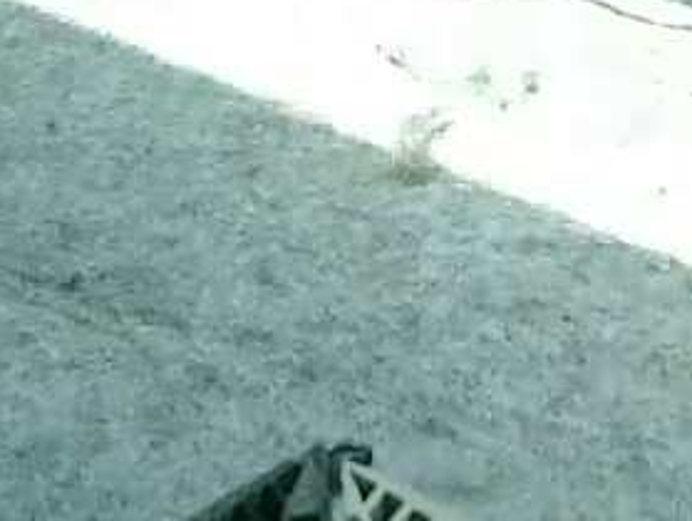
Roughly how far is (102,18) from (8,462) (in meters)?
0.15

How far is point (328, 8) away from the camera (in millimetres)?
345

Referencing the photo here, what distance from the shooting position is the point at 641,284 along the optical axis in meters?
0.28

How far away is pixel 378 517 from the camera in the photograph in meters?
0.12

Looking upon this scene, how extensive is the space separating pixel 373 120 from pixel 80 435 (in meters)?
0.12

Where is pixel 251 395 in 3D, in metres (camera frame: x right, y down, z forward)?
(-0.022, 0.031, 0.257)

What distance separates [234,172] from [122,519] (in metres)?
0.10

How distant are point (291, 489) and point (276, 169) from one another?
177mm

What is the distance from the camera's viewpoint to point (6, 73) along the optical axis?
1.046 feet

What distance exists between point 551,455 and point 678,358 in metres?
0.04

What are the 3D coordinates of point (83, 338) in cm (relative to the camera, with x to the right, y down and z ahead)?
(-6.2, 1.8, 26.4)

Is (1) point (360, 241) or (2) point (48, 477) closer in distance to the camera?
(2) point (48, 477)

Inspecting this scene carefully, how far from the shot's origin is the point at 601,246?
29.1 centimetres

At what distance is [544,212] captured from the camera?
29.8 cm

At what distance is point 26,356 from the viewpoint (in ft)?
0.85

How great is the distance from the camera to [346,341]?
267 millimetres

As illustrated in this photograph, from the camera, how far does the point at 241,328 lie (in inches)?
10.56

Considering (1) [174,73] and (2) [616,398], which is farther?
(1) [174,73]

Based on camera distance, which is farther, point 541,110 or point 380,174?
point 541,110

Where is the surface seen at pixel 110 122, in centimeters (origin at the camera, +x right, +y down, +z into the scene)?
(-6.4, -3.7, 30.9)

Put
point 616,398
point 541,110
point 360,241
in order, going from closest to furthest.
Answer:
point 616,398
point 360,241
point 541,110

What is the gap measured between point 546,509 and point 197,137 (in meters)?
0.14

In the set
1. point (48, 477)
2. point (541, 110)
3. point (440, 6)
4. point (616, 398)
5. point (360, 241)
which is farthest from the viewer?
point (440, 6)
